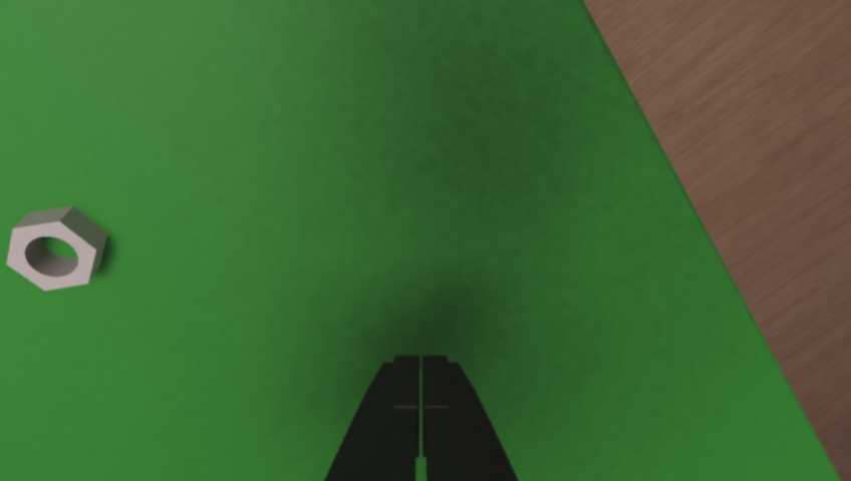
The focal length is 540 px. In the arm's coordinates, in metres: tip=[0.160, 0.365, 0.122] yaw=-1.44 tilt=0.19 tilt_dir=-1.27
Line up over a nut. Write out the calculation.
Nut: pixel (52, 265)
Spot straight below the gripper: (381, 236)
Gap right in the image ~ -0.091 m
Gap up in the image ~ 0.003 m
Image right, in the arm's axes = (cos(yaw), sin(yaw)) = (cos(-1.44), sin(-1.44)) = (0.130, -0.991)
Image up, in the arm's axes = (-sin(yaw), cos(yaw)) = (0.991, 0.130)
Move = gap right * image right + gap up * image up = -0.091 * (0.130, -0.991) + 0.003 * (0.991, 0.130) = (-0.009, 0.091) m
Goal = tip + move = (0.160, 0.365) + (-0.009, 0.091) = (0.151, 0.456) m
Distance to move = sqrt((-0.009)**2 + 0.091**2) = 0.091 m
Already lined up (within 0.02 m)? 0.091 >= 0.02, so no
